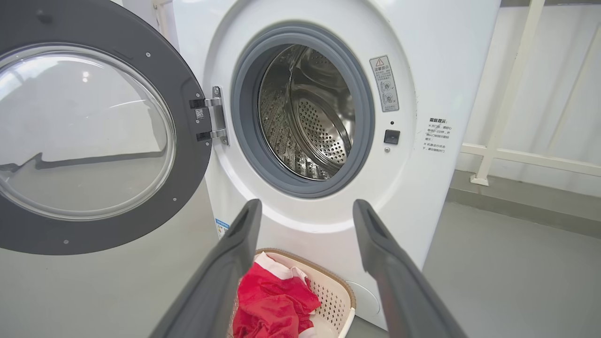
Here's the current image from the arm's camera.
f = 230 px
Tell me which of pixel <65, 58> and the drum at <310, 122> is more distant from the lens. drum at <310, 122>
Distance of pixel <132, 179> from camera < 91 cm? Yes
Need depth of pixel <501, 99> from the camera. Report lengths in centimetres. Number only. 98
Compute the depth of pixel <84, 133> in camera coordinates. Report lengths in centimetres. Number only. 39
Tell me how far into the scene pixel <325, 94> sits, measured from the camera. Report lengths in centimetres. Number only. 79
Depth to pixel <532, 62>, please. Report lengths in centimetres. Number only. 91
